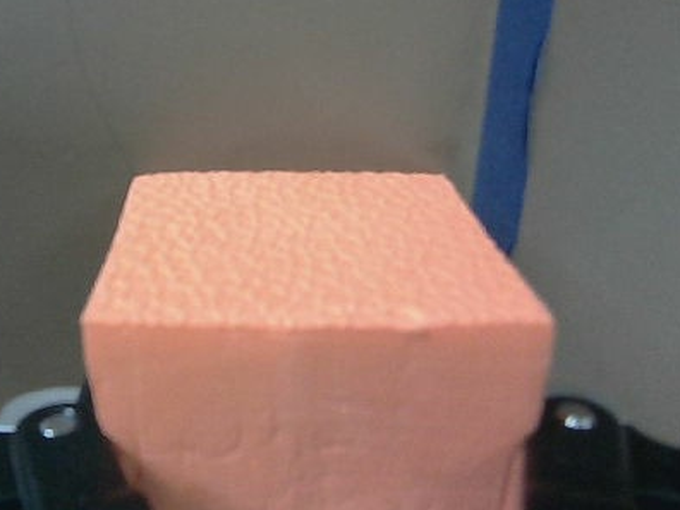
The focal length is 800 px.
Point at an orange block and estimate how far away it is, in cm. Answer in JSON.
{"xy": [318, 351], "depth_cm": 9.7}
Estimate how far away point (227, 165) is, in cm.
15.9
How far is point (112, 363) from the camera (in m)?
0.098
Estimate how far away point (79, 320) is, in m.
0.169
